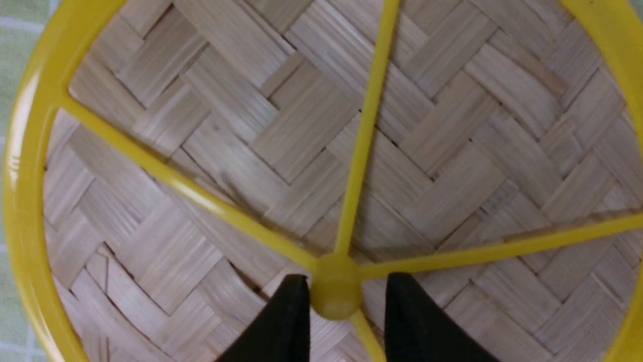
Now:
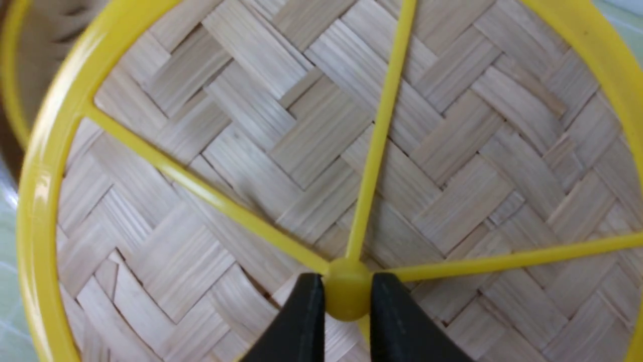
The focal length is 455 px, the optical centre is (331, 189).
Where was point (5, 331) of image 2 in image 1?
out of view
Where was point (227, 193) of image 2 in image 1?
moved
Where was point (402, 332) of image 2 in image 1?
on the gripper
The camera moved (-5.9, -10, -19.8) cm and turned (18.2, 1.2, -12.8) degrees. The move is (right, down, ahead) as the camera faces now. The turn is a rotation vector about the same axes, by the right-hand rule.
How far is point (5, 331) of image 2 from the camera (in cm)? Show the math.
In image 1: out of view, so can't triangulate
Depth ≈ 35.7 cm
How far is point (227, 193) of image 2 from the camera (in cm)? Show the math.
In image 1: it moved, so can't triangulate
Depth ≈ 14.8 cm
